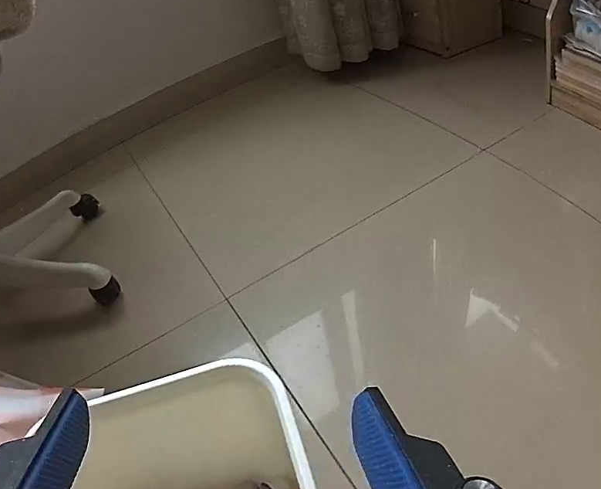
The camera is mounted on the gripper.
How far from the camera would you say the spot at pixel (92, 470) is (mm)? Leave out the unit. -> 365
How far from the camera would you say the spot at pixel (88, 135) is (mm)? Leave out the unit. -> 1264
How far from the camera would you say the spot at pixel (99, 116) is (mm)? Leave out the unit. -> 1266
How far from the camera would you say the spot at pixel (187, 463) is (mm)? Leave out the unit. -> 399
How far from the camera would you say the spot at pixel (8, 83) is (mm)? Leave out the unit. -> 1070
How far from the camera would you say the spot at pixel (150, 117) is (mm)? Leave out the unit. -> 1337
